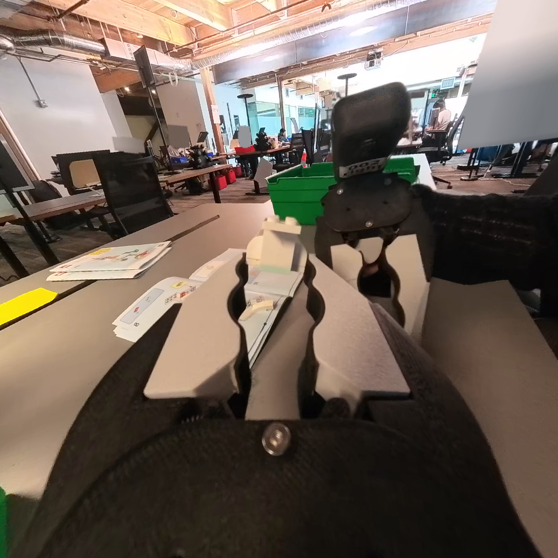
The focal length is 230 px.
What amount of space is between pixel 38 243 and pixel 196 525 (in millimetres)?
2640

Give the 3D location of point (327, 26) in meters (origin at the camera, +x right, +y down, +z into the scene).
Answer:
(0.915, -4.796, 4.453)

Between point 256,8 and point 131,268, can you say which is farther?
point 256,8

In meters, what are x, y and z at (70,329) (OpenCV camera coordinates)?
(-0.259, 0.063, 0.291)

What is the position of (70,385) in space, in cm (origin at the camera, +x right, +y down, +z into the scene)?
(-19.4, 9.9, 21.8)

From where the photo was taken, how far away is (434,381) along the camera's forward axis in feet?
0.216

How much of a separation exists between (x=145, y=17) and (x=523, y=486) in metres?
7.540

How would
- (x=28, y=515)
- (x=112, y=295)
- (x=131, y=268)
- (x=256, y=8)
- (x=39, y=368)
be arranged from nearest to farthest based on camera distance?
(x=28, y=515) → (x=39, y=368) → (x=112, y=295) → (x=131, y=268) → (x=256, y=8)

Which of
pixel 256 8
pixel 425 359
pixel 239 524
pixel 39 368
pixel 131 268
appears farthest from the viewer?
pixel 256 8

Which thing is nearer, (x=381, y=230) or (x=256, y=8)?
(x=381, y=230)

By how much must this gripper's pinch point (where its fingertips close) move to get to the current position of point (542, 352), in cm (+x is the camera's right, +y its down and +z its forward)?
(22.0, 7.7, 4.3)

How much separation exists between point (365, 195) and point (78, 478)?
22.8cm

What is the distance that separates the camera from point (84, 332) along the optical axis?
0.928ft

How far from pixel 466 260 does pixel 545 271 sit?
0.226 feet

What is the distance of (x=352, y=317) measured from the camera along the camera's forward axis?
0.287 feet

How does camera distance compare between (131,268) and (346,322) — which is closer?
(346,322)

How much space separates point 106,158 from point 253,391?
2.092m

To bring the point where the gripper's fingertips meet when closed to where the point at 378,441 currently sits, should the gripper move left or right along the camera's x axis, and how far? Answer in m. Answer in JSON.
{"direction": "right", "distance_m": 0.021}

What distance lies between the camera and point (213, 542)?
0.124ft

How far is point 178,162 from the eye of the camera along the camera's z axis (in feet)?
14.791

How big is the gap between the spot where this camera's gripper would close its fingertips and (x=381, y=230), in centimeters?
10.2

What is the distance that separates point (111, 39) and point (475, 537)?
7.387 metres

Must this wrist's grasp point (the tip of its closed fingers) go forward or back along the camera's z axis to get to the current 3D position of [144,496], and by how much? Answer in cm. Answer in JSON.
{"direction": "back", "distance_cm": 11.0}

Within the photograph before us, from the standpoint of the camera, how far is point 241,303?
0.337 feet

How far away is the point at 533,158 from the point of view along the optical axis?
3.896 metres

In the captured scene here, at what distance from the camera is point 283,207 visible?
1.723 ft

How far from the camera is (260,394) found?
19.0 cm
